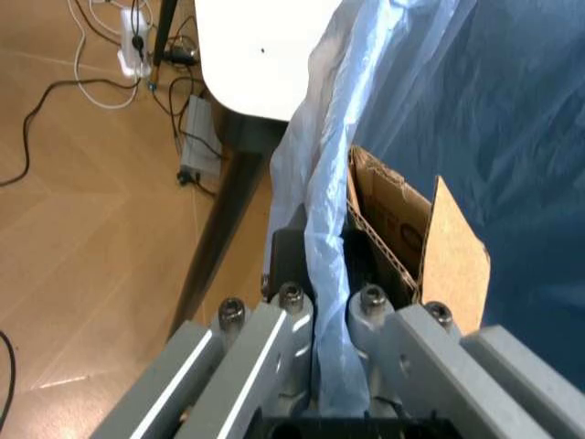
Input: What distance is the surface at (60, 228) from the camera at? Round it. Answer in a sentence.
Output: From where the picture was taken, the surface at (60, 228) is about 81 cm away.
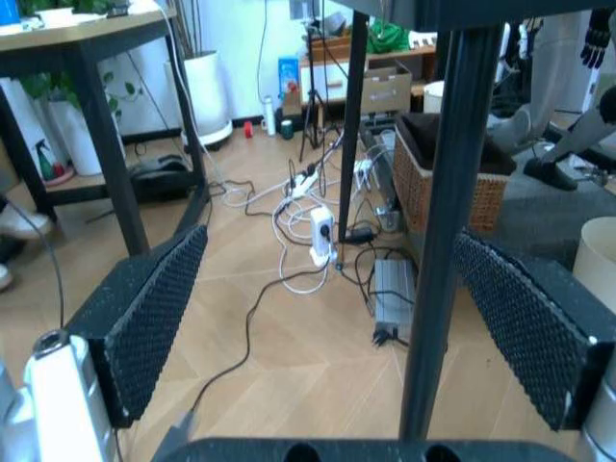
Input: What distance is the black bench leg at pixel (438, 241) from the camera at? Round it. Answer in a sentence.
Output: From where the picture was taken, the black bench leg at pixel (438, 241) is about 35 cm away.
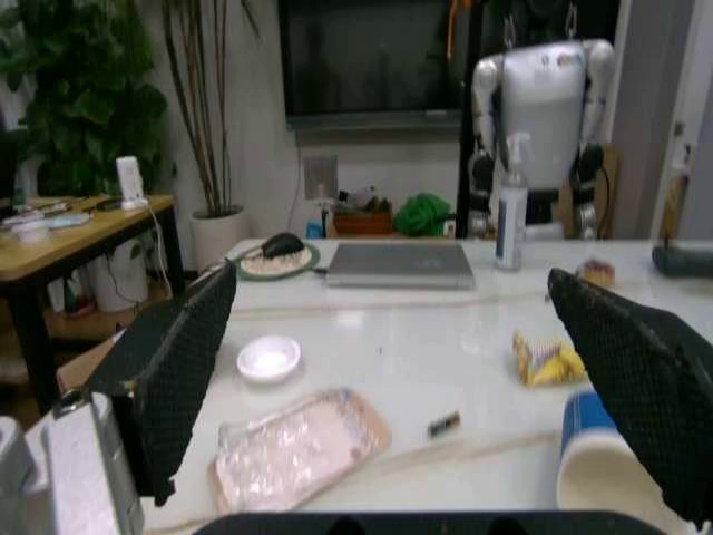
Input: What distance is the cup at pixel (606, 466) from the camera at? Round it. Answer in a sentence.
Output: From where the picture was taken, the cup at pixel (606, 466) is about 31 cm away.
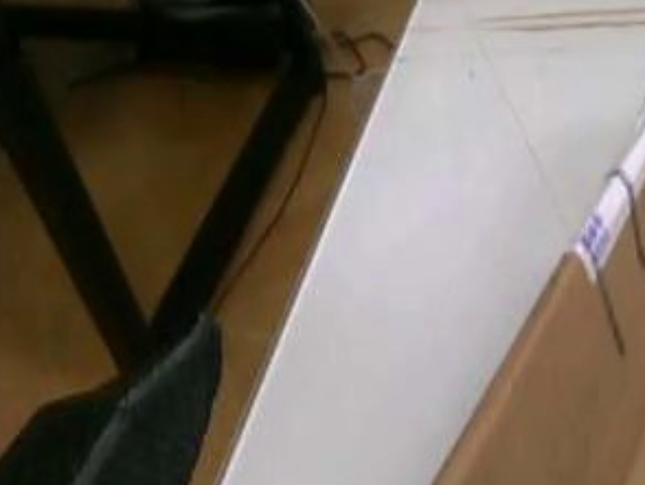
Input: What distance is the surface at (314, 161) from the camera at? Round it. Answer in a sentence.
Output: From where the picture was taken, the surface at (314, 161) is about 159 cm away.
